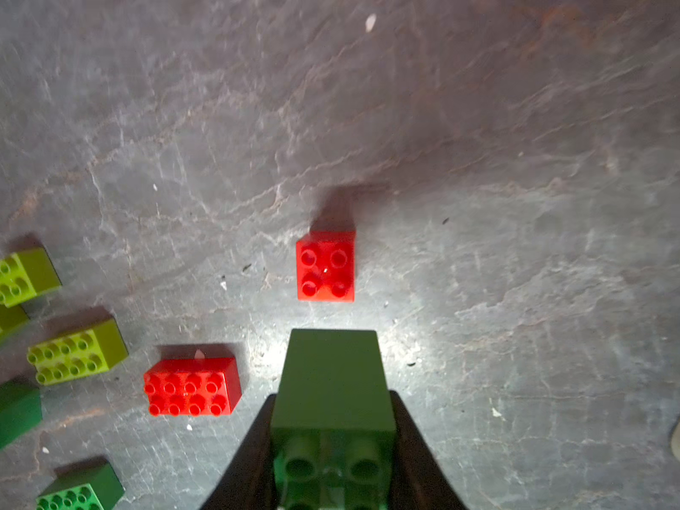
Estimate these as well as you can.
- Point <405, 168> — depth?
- approximately 7.0 in
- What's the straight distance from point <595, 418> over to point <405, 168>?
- approximately 7.8 in
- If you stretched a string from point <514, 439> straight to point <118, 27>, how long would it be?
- approximately 14.6 in
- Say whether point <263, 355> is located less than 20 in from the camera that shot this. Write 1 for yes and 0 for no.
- 1
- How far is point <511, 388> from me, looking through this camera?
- approximately 7.9 in
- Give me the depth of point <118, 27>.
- approximately 6.9 in
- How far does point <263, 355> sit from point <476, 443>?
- approximately 6.5 in
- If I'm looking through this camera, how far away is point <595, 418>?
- approximately 7.9 in
